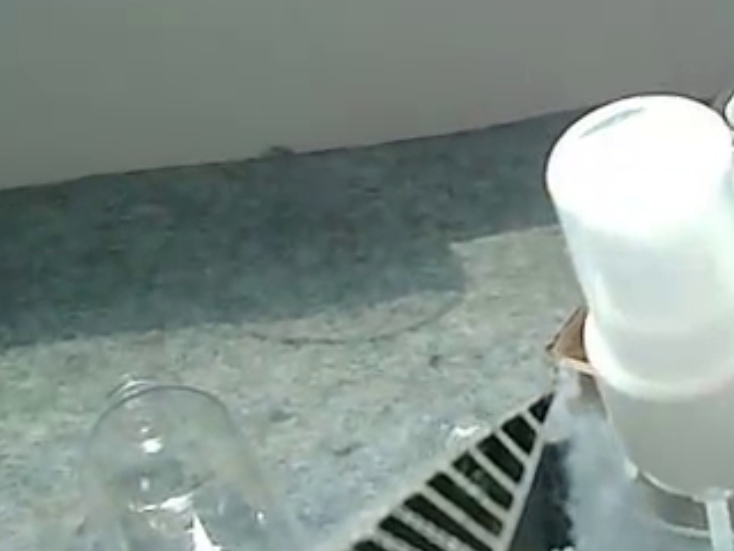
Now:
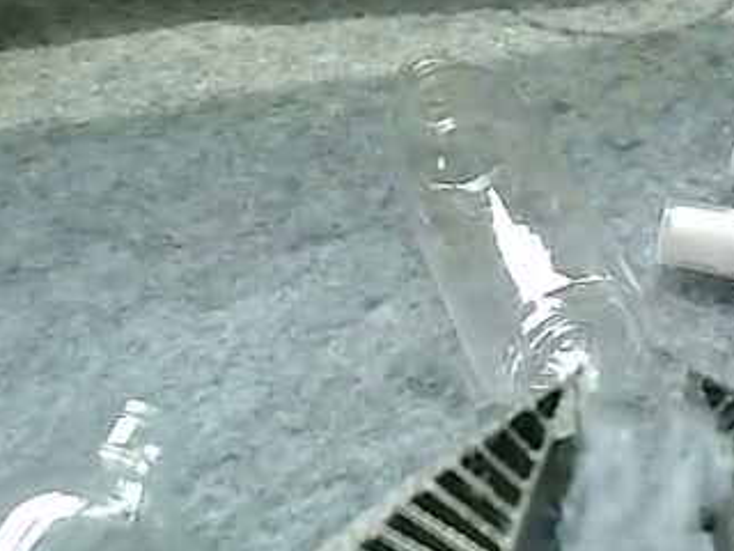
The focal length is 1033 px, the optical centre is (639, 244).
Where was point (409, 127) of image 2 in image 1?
[111, 450]
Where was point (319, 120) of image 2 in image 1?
[16, 449]
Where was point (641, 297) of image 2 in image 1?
out of view
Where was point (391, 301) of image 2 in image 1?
out of view
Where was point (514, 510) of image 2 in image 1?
on the gripper
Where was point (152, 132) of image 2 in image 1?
out of view
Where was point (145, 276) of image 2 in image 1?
out of view
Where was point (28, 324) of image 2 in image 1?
out of view
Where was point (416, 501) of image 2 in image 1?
on the gripper
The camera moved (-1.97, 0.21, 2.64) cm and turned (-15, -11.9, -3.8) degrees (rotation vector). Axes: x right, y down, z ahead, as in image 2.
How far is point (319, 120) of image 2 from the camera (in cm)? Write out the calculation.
Same point in image 1: (16, 449)
Lens distortion: small
Corrected for the turn = (16, 449) rotated by (15, 11.9, 3.8) degrees = (283, 138)
Parallax in x = 283 − 319 = -36 px
Pixels from centre = 283 − 639 = -356 px
Depth = (focal length × move right − pixels from centre × move ahead) / parallax = (1033 × (-1.97) − (-356) × 2.64) / (-36) = (-2035.01 − (-939.84)) / (-36) = -1095.17 / (-36) = 30.4 cm
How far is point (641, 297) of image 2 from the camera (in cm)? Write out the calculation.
Same point in image 1: out of view, so can't triangulate
Depth by eye ≈ 26.9 cm
